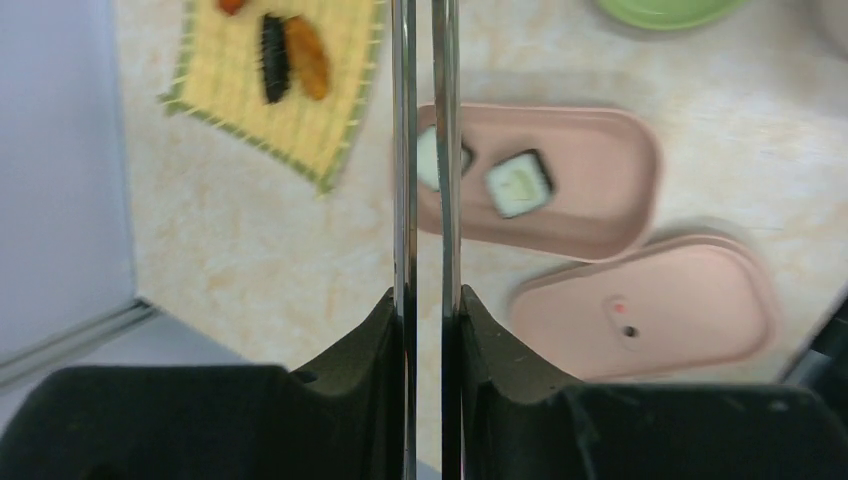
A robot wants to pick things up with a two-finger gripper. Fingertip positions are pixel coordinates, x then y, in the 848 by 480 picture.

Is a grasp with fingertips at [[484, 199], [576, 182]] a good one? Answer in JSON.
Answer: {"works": true}

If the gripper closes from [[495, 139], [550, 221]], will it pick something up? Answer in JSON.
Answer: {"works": true}

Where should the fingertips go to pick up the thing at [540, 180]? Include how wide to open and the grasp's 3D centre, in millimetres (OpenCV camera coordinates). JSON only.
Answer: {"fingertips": [[488, 196], [562, 162]], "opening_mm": 63, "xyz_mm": [71, -46, 331]}

